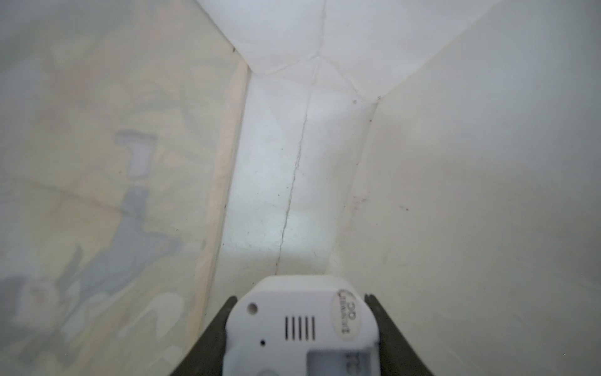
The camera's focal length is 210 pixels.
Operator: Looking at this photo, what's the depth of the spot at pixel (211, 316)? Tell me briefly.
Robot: The depth of the spot at pixel (211, 316) is 24.1 cm.
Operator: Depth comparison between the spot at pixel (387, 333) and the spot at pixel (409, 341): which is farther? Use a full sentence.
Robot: Of the spot at pixel (387, 333) and the spot at pixel (409, 341), the one sitting further away is the spot at pixel (409, 341).
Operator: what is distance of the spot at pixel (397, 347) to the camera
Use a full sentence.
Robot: From where the picture was taken, the spot at pixel (397, 347) is about 6.6 cm away.
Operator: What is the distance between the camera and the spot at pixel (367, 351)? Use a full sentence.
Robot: The photo places the spot at pixel (367, 351) at a depth of 6.9 cm.
